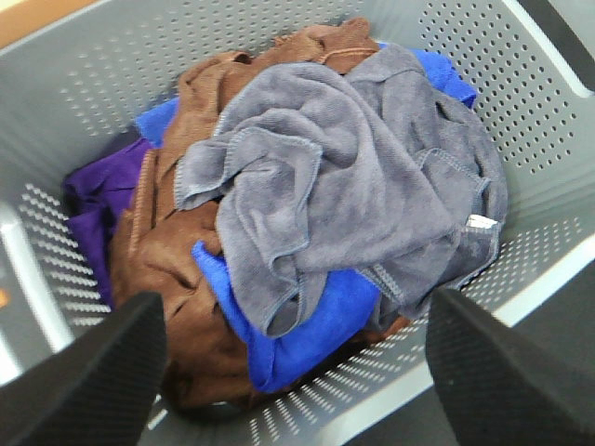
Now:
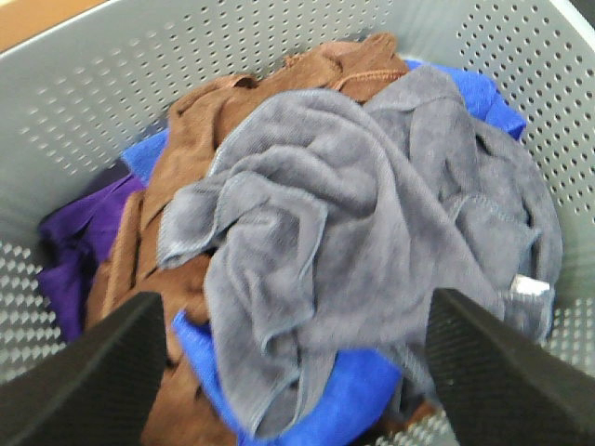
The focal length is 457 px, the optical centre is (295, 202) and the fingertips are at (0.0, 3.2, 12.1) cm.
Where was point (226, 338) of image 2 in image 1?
[238, 262]
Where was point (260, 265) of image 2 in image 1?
[264, 205]
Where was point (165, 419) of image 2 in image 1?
[188, 330]
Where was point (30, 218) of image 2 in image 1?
[57, 173]
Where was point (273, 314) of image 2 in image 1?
[276, 242]
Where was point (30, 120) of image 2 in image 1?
[68, 81]
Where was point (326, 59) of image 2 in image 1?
[311, 39]
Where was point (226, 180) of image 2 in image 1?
[231, 137]
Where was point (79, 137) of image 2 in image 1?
[103, 101]
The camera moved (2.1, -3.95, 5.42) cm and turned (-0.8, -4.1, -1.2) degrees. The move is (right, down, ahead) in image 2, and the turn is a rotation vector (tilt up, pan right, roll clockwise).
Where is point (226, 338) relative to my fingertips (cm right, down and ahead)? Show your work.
In image 1: (238, 262)
Lens distortion: small
Without the rotation = (238, 262) rotated by (0.8, 4.1, 1.2) degrees = (270, 254)
Disparity in y = 254 - 338 = -84 px
Pixels from centre = 254 - 202 = 52 px
Depth = (focal length * move down - pixels from centre * move ahead) / disparity = (457 * (-3.95) - 52 * 5.42) / (-84) = (-1805.15 - 281.84) / (-84) = -2086.99 / (-84) = 24.8 cm
Right of the camera = (x - centre x) * depth / focal length = (226 - 295) * 24.8 / 457 = -3.7 cm
Down from the camera = (y - centre y) * depth / focal length = (338 - 202) * 24.8 / 457 = 7.4 cm
From the fingertips = (right, down, depth) - fingertips = (-3.7, 7.4, 24.8) - (0.0, 3.2, 12.1) = (-3.7, 4.2, 12.7) cm
Would closing now pinch that exact spot? no
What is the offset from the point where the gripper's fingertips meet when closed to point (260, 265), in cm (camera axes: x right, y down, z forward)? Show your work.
In image 1: (264, 205)
Lens distortion: small
Without the rotation = (264, 205) rotated by (0.8, 4.1, 1.2) degrees = (297, 198)
Disparity in y = 198 - 265 = -67 px
Pixels from centre = 198 - 202 = -4 px
Depth = (focal length * move down - pixels from centre * move ahead) / disparity = (457 * (-3.95) - (-4) * 5.42) / (-67) = (-1805.15 - (-21.68)) / (-67) = -1783.47 / (-67) = 26.6 cm
Right of the camera = (x - centre x) * depth / focal length = (260 - 295) * 26.6 / 457 = -2.0 cm
Down from the camera = (y - centre y) * depth / focal length = (265 - 202) * 26.6 / 457 = 3.7 cm
From the fingertips = (right, down, depth) - fingertips = (-2.0, 3.7, 26.6) - (0.0, 3.2, 12.1) = (-2.0, 0.5, 14.5) cm
Would closing now pinch that exact spot? no
